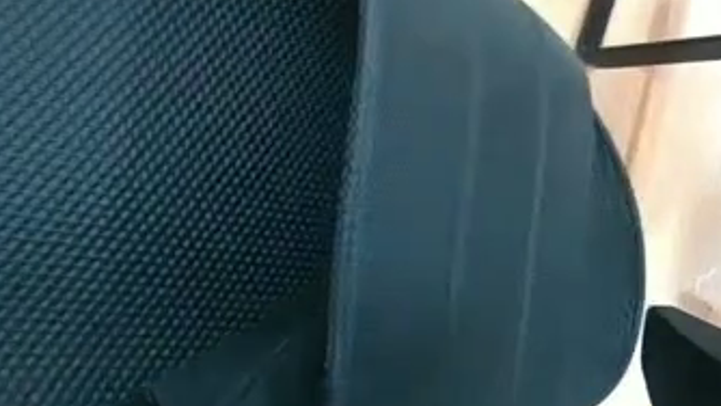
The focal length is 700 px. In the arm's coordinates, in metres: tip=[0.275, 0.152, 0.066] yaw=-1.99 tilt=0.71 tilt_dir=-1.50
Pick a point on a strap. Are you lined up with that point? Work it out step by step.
Strap: pixel (475, 206)
Where the gripper would land if lowered straight down: (462, 329)
Offset right in the picture: about 0.004 m
Offset up in the picture: about 0.019 m
Picture right, in the arm's axes = (cos(yaw), sin(yaw)) = (cos(-1.99), sin(-1.99)) = (-0.407, -0.913)
Picture up, in the arm's axes = (-sin(yaw), cos(yaw)) = (0.913, -0.407)
Move = offset right * picture right + offset up * picture up = 0.004 * (-0.407, -0.913) + 0.019 * (0.913, -0.407) = (0.016, -0.011) m
Target = tip + move = (0.275, 0.152) + (0.016, -0.011) = (0.291, 0.141) m
Distance to move = sqrt(0.016^2 + (-0.011)^2) = 0.019 m
Lined up (within 0.02 m)? 0.019 < 0.02, so yes
